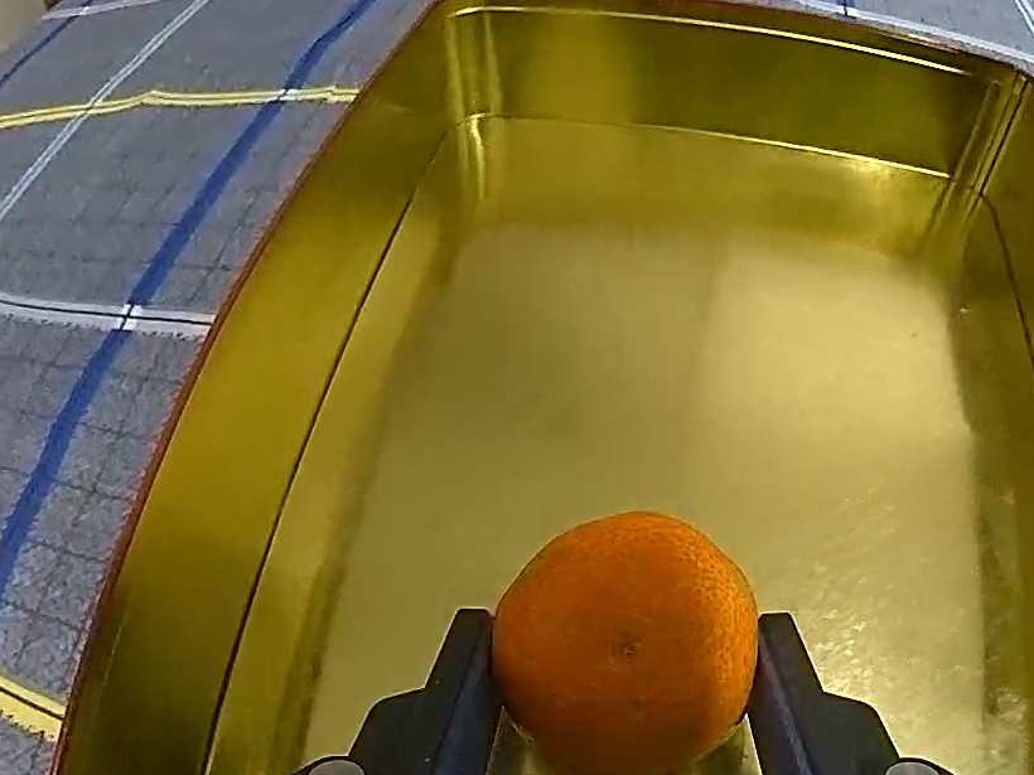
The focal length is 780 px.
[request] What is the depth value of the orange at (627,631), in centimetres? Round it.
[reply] 10
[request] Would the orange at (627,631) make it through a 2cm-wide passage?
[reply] no
